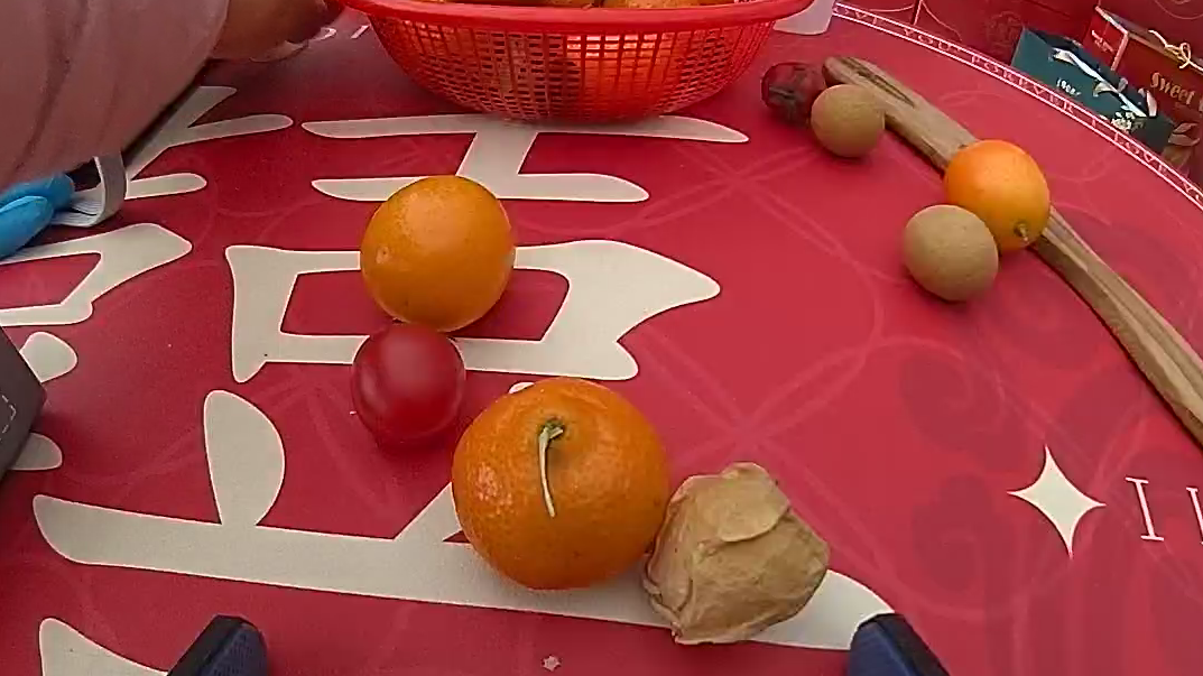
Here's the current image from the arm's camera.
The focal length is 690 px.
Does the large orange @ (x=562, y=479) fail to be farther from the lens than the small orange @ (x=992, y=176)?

yes

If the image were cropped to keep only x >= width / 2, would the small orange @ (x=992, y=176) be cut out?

no

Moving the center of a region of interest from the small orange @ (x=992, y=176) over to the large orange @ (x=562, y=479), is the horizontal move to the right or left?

left

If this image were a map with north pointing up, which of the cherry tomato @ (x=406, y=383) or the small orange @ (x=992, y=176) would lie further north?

the small orange

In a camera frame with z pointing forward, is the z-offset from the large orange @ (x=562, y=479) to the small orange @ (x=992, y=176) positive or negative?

positive

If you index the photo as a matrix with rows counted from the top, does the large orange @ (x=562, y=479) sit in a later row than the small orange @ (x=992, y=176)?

yes

